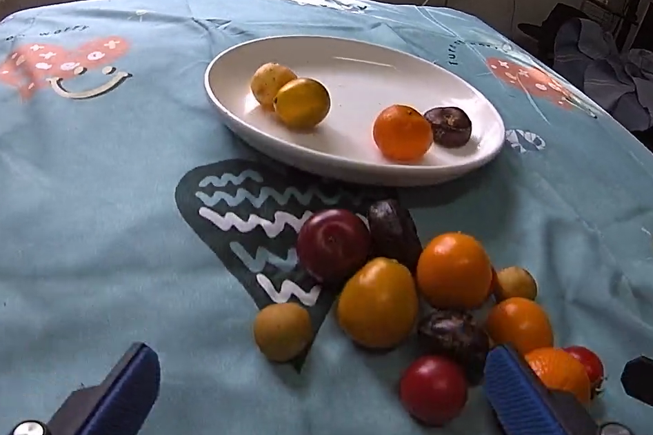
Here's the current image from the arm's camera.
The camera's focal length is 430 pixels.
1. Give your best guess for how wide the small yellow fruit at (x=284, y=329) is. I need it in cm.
2.6 cm
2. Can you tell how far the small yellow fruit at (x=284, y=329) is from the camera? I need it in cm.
18.0 cm
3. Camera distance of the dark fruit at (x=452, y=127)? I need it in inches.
12.8 in
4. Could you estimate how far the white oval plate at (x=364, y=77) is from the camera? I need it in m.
0.411 m
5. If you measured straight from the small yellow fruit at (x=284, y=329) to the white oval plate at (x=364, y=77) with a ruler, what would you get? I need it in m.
0.309 m
